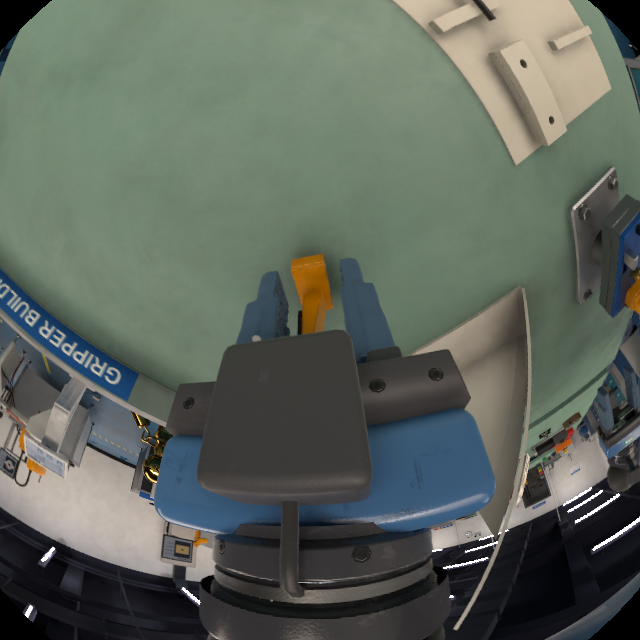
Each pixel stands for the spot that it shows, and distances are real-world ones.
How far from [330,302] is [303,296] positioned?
0.83 inches

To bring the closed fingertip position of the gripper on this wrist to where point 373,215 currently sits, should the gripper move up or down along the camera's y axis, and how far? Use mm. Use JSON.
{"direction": "up", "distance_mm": 46}

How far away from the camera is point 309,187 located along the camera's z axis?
140 millimetres

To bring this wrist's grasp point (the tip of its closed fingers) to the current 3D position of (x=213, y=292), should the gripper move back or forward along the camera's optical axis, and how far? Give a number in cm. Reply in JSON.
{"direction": "forward", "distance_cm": 3.2}

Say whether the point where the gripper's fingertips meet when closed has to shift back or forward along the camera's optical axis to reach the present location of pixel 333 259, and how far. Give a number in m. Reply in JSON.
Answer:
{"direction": "forward", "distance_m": 0.019}

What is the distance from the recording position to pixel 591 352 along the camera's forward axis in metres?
0.302

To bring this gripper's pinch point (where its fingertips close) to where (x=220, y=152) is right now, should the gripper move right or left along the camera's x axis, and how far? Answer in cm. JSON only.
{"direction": "left", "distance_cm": 5.5}

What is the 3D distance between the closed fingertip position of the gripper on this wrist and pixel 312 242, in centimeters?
3.1

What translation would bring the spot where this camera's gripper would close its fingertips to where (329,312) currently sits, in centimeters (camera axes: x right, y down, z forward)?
(1.3, 1.7, 5.1)

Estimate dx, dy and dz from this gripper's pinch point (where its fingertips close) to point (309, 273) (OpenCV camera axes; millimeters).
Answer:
(-2, -8, 7)

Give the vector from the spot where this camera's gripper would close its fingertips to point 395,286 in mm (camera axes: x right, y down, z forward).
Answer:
(65, -4, 36)

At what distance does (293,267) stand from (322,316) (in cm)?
3.8

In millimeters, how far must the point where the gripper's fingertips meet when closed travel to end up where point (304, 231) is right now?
36

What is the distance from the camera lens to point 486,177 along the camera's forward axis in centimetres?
13.0

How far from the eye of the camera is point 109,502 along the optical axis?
3.146 meters

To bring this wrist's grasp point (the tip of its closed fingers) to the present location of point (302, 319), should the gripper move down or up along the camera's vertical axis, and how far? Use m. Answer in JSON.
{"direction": "down", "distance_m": 0.023}

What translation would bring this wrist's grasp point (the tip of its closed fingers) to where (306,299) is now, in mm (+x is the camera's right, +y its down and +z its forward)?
(-4, 9, 12)

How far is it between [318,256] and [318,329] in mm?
51

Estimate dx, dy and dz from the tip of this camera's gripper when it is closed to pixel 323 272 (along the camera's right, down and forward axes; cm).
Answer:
(0.7, -0.8, 0.7)

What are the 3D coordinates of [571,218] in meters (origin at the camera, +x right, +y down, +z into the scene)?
(0.232, -0.094, 0.134)
